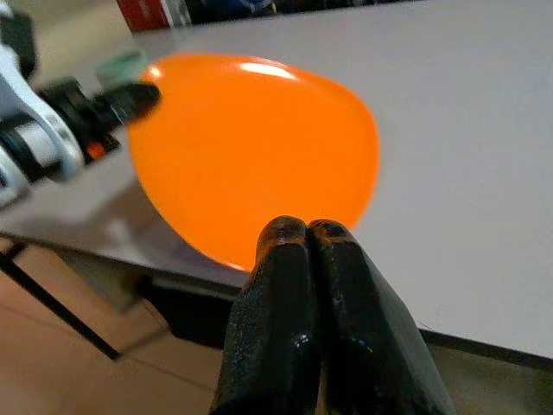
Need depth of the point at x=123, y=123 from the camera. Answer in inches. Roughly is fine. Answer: 11
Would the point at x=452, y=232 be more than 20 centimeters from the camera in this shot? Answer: Yes.
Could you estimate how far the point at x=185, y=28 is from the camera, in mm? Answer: 883
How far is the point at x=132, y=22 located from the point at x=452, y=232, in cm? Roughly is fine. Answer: 106
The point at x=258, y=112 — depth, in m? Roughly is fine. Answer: 0.33
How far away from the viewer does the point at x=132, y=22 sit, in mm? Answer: 991
